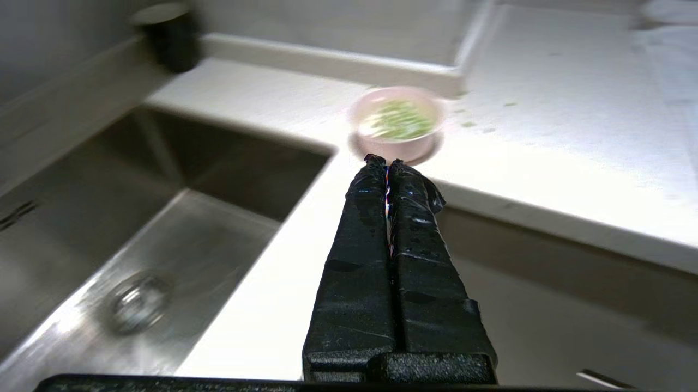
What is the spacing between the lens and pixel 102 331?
1.834 feet

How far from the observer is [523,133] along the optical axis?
47.4 cm

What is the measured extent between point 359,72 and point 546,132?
0.957 ft

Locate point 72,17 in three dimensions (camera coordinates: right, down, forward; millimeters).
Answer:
(-465, -309, 588)

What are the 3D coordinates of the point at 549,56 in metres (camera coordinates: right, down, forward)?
(0.346, -0.252, 0.611)

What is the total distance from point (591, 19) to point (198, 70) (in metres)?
0.767

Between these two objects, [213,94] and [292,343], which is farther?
[213,94]

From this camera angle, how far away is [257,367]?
0.941ft

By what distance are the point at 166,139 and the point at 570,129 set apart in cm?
64.9

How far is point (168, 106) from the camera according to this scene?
1.926ft

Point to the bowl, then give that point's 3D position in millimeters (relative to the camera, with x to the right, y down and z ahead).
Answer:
(396, 122), at (61, -102, 463)

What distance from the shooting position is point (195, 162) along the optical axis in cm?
64.7

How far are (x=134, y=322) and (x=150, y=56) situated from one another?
46.3 cm

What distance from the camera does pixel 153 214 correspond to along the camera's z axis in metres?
0.701

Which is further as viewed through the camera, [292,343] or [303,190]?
[303,190]

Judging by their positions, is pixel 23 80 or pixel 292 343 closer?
pixel 292 343

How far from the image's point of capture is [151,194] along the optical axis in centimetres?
68.8

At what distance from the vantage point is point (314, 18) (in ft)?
1.805
